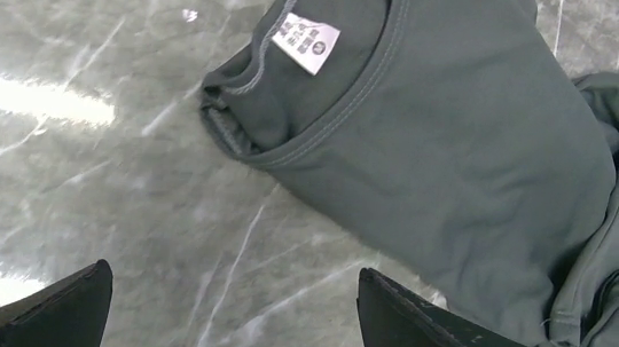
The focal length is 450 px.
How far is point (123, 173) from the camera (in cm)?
23.5
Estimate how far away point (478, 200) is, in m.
0.29
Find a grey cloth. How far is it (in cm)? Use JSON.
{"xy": [441, 134], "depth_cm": 26.5}
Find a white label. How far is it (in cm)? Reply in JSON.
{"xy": [304, 39], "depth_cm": 24.5}
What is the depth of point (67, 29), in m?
0.22
